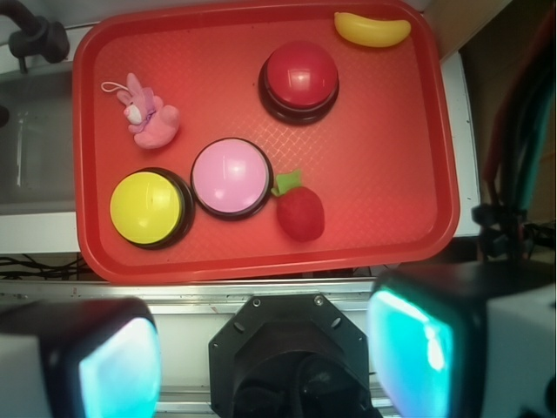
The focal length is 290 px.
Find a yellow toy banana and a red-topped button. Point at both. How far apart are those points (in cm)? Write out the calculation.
Yellow toy banana: pixel (372, 30), depth: about 31.2 cm
Red-topped button: pixel (300, 77), depth: about 28.7 cm
Difference across the image: about 11.0 cm
Depth difference = 31.2 - 28.7 = 2.5 cm
Distance = sqrt(difference across the image^2 + depth difference^2) = sqrt(11.0^2 + 2.5^2) = 11.3 cm
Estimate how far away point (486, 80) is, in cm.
32.3
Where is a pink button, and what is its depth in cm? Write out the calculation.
Position in the image: (230, 174)
Edge pixels: (203, 149), (261, 207)
Apparent span = sqrt((261 - 203)^2 + (207 - 149)^2) = 82 px
True span: about 8.1 cm
Distance from the camera = focal length * true span / apparent span = 290 * 8.1 / 82 = 28.6 cm
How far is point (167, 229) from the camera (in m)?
0.280
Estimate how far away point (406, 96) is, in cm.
32.5
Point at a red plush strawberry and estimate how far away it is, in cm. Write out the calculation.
Position in the image: (300, 212)
Edge pixels: (290, 173), (307, 241)
Apparent span = sqrt((307 - 290)^2 + (241 - 173)^2) = 70 px
True span: about 7.0 cm
Distance from the camera = focal length * true span / apparent span = 290 * 7.0 / 70 = 29.0 cm
